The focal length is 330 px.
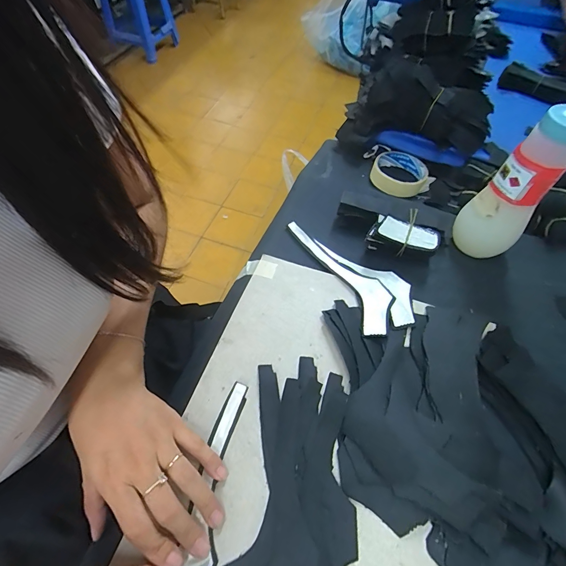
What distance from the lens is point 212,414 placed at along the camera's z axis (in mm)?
314

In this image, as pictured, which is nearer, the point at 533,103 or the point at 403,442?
the point at 403,442

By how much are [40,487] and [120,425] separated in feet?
0.454

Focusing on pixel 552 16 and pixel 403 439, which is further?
pixel 552 16

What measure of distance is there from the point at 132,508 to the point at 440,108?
0.583 m

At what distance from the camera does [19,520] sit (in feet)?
1.029

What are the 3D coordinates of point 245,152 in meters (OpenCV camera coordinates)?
(-0.197, -0.681, 1.731)

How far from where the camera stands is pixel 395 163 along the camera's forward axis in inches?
21.63

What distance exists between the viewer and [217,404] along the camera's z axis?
1.048 ft

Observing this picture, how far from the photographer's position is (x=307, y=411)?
314 mm

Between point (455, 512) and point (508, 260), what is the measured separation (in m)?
0.303

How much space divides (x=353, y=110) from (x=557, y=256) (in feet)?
1.228

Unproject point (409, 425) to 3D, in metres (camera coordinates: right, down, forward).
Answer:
(0.117, 0.132, 0.306)

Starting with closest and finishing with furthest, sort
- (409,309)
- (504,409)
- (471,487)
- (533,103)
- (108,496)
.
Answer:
(108,496)
(471,487)
(504,409)
(409,309)
(533,103)

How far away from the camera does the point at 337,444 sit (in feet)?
0.995

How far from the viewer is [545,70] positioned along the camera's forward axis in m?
0.697

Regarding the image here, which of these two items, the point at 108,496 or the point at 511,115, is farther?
the point at 511,115

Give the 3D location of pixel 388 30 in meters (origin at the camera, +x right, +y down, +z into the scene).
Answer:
(0.190, -0.457, 0.601)

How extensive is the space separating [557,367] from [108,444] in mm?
440

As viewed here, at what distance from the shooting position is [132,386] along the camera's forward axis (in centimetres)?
28.5

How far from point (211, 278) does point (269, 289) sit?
3.036 ft

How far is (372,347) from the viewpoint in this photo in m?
0.349

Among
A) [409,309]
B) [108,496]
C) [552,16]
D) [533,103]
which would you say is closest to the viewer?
[108,496]
